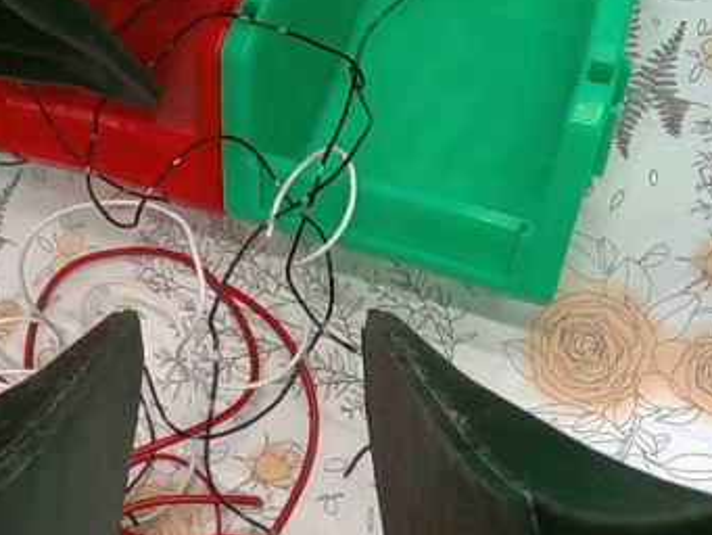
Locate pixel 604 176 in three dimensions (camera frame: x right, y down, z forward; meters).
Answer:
(0.090, -0.034, 0.311)

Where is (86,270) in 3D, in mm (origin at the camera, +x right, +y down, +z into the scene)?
(-115, 1, 340)

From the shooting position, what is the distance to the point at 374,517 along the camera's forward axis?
0.288 meters

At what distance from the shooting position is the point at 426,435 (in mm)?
96

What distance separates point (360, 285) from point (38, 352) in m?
0.138

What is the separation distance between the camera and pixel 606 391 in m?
0.288

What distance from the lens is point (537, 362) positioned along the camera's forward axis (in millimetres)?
295

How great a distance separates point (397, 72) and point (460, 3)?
40mm

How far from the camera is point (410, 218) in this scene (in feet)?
0.907

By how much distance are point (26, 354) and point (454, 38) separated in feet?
0.723

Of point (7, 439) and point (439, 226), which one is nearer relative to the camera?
point (7, 439)

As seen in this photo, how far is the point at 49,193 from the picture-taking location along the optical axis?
357 mm

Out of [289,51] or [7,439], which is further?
[289,51]

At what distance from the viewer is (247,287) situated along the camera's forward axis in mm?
324

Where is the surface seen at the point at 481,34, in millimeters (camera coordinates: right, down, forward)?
(50, -95, 337)

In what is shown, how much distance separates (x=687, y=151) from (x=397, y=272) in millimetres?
113

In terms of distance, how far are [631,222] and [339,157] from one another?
0.352 feet

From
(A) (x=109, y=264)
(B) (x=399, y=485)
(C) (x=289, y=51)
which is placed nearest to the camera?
(B) (x=399, y=485)

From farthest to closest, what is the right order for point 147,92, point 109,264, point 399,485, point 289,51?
point 109,264 > point 289,51 > point 147,92 > point 399,485

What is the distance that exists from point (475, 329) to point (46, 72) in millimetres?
174

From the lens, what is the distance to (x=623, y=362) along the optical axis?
29.0 cm

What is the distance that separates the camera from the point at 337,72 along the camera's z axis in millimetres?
339

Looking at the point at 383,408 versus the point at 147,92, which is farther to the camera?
the point at 147,92
